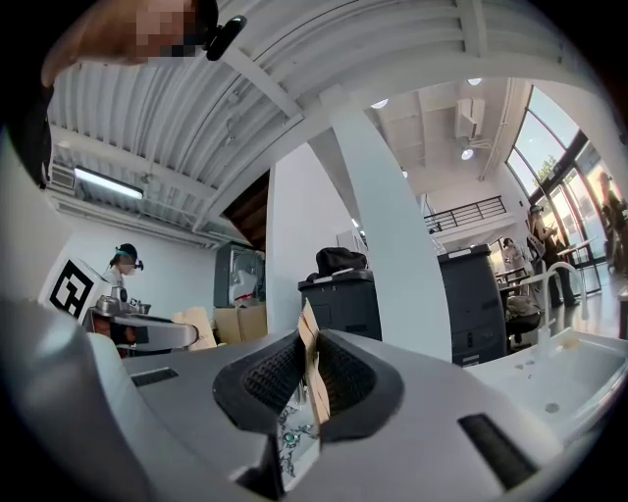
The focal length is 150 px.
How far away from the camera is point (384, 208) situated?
48.5 centimetres

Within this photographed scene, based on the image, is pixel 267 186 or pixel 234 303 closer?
pixel 234 303

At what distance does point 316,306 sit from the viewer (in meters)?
0.912

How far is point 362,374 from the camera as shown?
5.7cm

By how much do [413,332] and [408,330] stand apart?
0.016 meters

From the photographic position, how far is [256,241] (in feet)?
8.421

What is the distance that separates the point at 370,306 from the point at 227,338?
1068mm

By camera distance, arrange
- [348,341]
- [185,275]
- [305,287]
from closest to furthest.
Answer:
[348,341] < [305,287] < [185,275]

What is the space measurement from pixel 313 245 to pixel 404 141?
538.7cm

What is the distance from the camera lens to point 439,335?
31.0 centimetres

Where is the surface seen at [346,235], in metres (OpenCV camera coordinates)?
(0.488, -0.277, 2.213)

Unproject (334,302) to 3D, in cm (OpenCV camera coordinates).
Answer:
(11.5, 29.0, 85.6)

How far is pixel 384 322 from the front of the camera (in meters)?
0.412

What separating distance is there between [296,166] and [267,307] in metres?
1.755

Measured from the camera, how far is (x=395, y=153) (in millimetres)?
4391

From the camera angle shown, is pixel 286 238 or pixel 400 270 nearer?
pixel 400 270

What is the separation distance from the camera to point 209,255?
9.807 ft

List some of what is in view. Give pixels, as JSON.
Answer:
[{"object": "brown strip", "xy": [316, 387]}]
